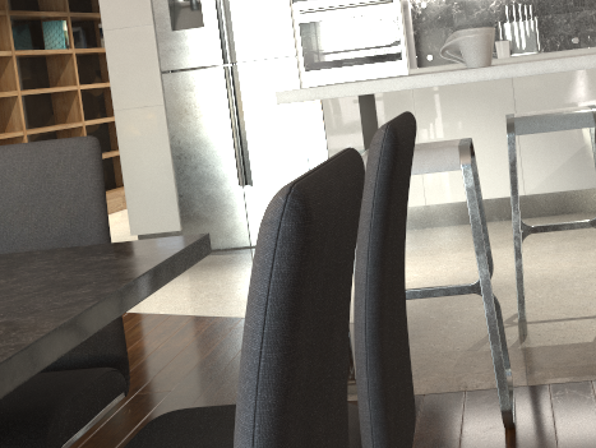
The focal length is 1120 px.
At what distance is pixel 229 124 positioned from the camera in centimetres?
707

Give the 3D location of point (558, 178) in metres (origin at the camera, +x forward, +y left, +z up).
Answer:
(6.76, -1.59, 0.28)

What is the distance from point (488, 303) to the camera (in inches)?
120

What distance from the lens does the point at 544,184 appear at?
678 cm

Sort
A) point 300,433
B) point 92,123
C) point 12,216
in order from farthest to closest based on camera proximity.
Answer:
point 92,123 > point 12,216 > point 300,433

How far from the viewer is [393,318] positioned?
1628mm

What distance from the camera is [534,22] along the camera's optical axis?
700 centimetres

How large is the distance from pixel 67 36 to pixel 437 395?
7.05 meters

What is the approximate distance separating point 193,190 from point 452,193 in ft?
5.39

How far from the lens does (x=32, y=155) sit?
255 cm

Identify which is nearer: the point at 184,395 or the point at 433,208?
the point at 184,395

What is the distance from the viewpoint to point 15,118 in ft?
29.9

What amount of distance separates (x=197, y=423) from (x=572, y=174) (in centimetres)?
520

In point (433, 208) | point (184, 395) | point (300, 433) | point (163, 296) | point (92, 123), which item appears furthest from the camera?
point (92, 123)

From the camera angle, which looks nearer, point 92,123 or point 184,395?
point 184,395

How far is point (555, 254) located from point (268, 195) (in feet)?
7.03

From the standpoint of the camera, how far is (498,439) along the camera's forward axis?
306 cm

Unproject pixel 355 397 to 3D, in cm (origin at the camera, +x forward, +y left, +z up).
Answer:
(363, -19, -55)

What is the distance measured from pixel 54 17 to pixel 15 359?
28.9 ft

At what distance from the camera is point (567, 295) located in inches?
183

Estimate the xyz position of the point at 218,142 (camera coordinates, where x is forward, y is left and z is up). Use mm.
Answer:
(7101, 494, 517)

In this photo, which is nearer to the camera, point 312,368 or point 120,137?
point 312,368

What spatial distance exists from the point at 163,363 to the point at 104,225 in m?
2.01
